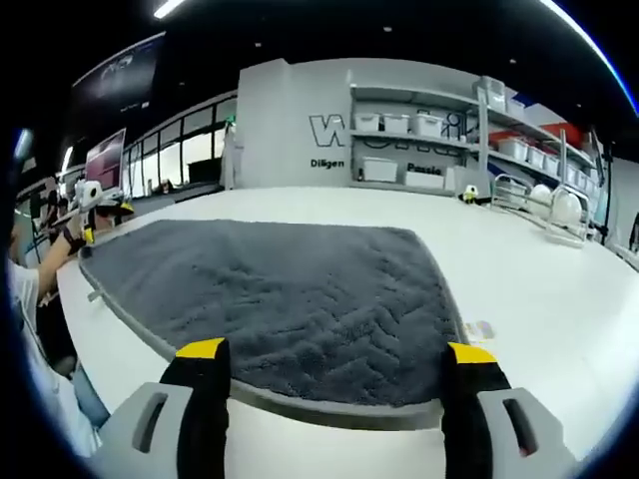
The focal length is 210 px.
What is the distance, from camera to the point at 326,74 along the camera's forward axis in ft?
7.112

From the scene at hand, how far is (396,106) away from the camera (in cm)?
219.1

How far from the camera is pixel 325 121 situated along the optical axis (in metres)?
2.448

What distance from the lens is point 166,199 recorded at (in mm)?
1829

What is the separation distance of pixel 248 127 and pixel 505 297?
3.203 m

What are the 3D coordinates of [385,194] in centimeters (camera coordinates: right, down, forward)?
(24.7, -25.3, 92.1)

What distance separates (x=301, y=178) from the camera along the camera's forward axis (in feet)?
9.127

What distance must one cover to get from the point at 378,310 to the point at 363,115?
2.363m

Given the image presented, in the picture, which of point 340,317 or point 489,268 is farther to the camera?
point 489,268

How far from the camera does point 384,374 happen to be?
0.103m

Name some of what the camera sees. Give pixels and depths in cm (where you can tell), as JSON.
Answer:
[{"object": "wire rack", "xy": [544, 205]}, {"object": "towel", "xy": [290, 288], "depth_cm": 19.2}]

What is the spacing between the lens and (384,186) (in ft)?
7.173

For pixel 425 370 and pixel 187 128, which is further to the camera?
pixel 187 128

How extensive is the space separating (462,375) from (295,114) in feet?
10.161

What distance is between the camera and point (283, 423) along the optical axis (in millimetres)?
79

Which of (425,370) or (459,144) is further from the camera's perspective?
(459,144)

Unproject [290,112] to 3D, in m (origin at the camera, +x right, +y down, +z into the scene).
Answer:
(-0.573, -1.894, 2.426)

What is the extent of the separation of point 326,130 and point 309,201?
7.496ft
